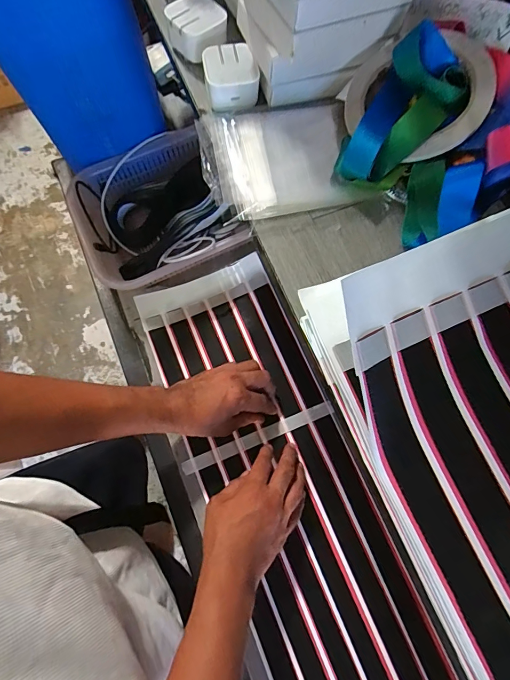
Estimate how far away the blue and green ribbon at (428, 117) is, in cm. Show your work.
Opposite edges: (422, 21), (422, 245)
Real size ≈ 17.6 cm
Size in the image = 245 - 21 = 224 px
Focal length ≈ 390 px
Distance = focal length × real size / size in the image = 390 × 17.6 / 224 = 30.6 cm
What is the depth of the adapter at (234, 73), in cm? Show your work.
Opposite edges: (230, 43), (230, 112)
Real size ≈ 5.9 cm
Size in the image = 112 - 43 = 69 px
Distance = focal length × real size / size in the image = 390 × 5.9 / 69 = 33.3 cm
